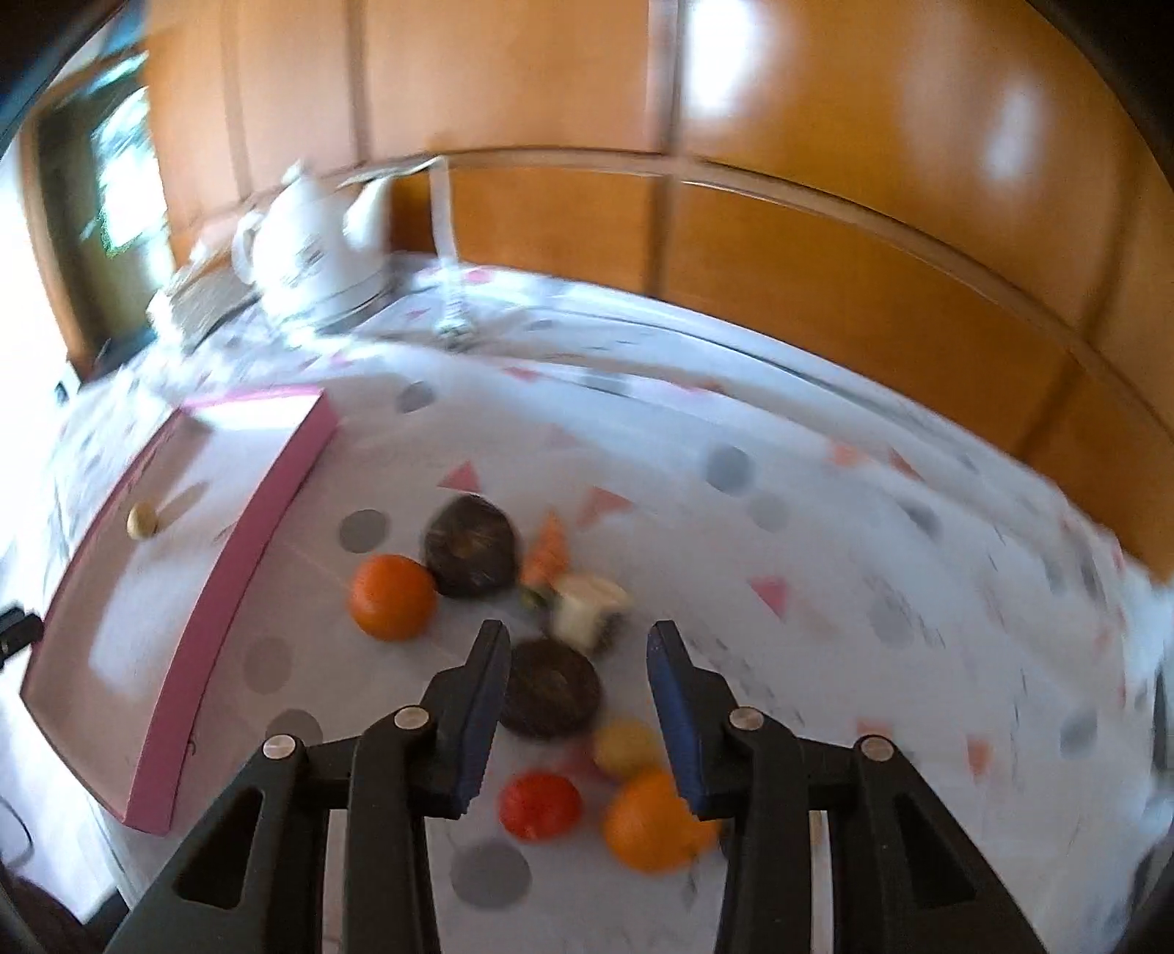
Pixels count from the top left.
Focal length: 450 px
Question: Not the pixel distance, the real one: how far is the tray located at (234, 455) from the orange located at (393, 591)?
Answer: ~21.7 centimetres

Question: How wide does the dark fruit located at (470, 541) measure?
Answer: ~4.3 centimetres

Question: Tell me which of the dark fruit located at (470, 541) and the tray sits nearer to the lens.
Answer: the dark fruit

